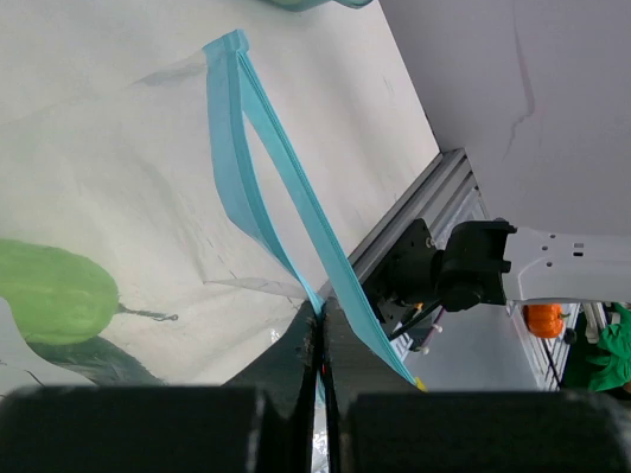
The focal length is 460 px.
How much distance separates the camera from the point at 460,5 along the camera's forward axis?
657 millimetres

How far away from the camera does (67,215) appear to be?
1.021 ft

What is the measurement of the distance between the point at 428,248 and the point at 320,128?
0.230 meters

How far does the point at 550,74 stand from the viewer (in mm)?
644

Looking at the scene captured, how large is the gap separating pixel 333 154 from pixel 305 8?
0.158 metres

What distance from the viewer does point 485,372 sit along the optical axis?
0.737 meters

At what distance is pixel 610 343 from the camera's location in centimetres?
126.9

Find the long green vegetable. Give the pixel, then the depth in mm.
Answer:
[18, 286], 280 mm

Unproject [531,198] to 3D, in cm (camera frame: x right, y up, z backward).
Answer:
(35.8, 6.3, -75.8)

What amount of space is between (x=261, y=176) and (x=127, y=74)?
145mm

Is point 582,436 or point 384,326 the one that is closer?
point 582,436

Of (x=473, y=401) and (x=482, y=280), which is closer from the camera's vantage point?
(x=473, y=401)

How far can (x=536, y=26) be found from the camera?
0.622 meters

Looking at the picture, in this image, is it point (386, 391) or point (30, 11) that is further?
point (30, 11)

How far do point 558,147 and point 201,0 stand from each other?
1.796 feet

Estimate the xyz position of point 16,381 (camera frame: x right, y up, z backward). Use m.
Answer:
(-0.173, -0.083, -0.265)

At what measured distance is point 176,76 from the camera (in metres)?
0.391

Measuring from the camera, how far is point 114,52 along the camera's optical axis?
35.6cm
